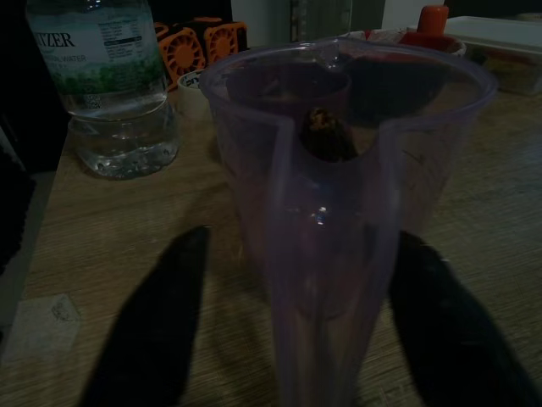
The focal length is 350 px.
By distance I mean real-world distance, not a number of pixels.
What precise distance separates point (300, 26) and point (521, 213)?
0.350m

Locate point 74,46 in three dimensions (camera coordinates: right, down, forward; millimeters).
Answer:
(-123, -96, 209)

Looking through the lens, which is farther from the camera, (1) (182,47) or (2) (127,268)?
(1) (182,47)

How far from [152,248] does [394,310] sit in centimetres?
15.5

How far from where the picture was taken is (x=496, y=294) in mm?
169

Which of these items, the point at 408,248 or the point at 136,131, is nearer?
the point at 408,248

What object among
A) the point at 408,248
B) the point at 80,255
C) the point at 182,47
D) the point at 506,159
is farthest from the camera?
the point at 182,47

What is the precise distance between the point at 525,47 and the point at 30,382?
50.8cm

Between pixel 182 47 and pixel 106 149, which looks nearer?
pixel 106 149

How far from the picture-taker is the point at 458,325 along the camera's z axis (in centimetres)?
6.8

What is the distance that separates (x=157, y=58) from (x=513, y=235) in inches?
10.29

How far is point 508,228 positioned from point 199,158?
9.19 inches

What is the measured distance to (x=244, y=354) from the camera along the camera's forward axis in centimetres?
14.6

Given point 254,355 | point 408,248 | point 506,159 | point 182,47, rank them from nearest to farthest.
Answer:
point 408,248
point 254,355
point 506,159
point 182,47

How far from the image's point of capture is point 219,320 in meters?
0.161

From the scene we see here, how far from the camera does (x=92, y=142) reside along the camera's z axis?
0.255m

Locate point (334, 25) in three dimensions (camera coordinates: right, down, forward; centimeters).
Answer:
(7.6, -22.0, 42.5)

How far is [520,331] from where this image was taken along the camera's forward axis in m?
0.152

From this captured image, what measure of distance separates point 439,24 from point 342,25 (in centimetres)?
11.5

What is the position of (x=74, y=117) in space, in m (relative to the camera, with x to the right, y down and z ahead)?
(-0.143, -0.061, 0.244)

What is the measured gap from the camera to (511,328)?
0.153 meters

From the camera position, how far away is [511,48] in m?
0.381

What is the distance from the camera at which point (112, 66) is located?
22.1 centimetres
